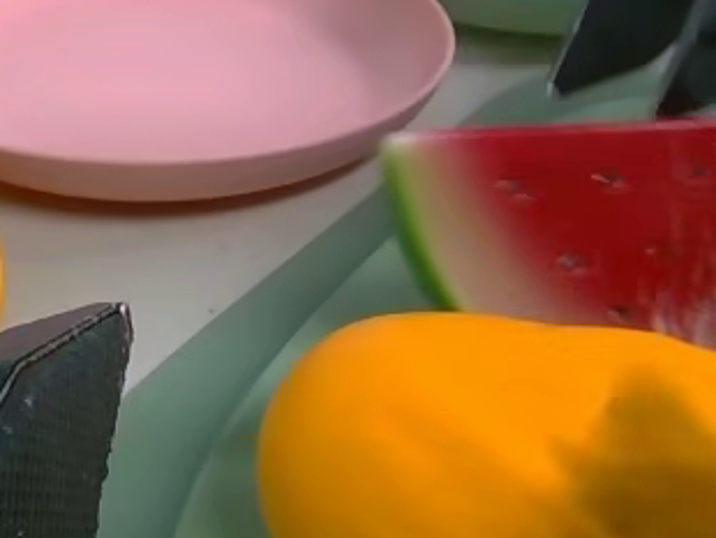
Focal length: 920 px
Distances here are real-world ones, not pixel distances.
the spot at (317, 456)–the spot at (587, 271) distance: 8 cm
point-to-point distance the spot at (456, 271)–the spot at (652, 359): 6 cm
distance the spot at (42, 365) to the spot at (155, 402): 11 cm
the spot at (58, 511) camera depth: 8 cm
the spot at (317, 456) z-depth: 12 cm
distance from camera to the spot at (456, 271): 18 cm
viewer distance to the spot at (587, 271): 18 cm
